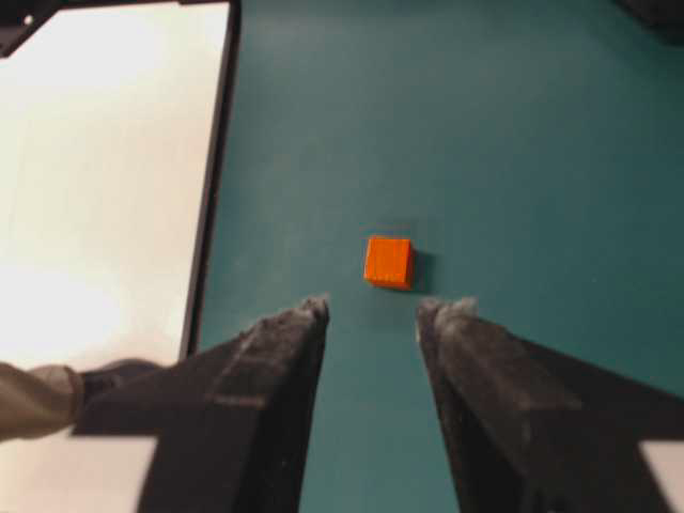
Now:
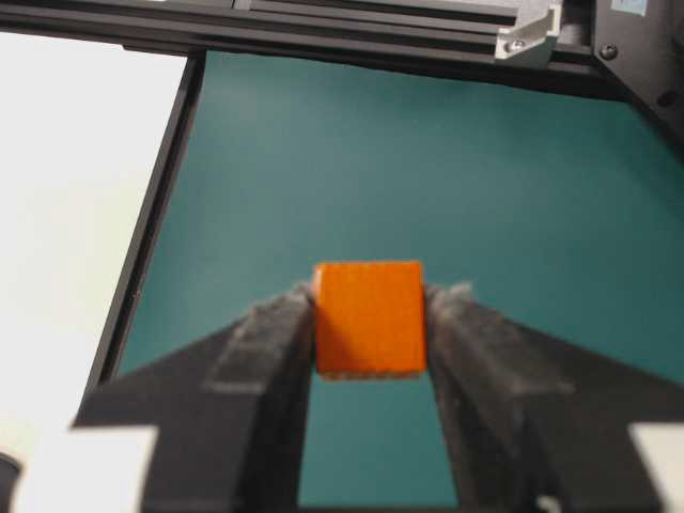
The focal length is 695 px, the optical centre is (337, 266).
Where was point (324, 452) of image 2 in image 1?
[359, 246]
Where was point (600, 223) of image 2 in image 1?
[564, 36]
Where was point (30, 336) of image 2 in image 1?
[141, 193]
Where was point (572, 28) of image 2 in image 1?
out of view
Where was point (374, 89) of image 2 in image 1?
out of view
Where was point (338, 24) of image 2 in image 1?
out of view
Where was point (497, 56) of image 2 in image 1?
out of view
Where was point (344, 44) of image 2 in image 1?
out of view
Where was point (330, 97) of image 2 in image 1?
out of view
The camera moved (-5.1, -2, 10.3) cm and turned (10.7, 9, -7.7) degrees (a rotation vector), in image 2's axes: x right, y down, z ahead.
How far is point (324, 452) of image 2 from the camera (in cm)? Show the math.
Same point in image 1: (359, 246)
Lens distortion: small
With the camera's turn undone = (359, 246) rotated by (-10.7, -9, 7.7) degrees = (243, 373)
Disparity in x = 243 - 324 = -81 px
Pixels from centre = 243 - 337 = -94 px
Depth = (focal length · move right - pixels from centre · move ahead) / disparity = (695 · (-5.1) - (-94) · 10.3) / (-81) = (-3544.5 - (-968.2)) / (-81) = -2576.3 / (-81) = 31.8 cm
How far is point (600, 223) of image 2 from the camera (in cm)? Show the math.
Same point in image 1: (564, 36)
Lens distortion: small
With the camera's turn undone = (564, 36) rotated by (-10.7, -9, 7.7) degrees = (460, 202)
Disparity in x = 460 - 600 = -140 px
Pixels from centre = 460 - 337 = 123 px
Depth = (focal length · move right - pixels from centre · move ahead) / disparity = (695 · (-5.1) - 123 · 10.3) / (-140) = (-3544.5 - 1266.9) / (-140) = -4811.4 / (-140) = 34.4 cm
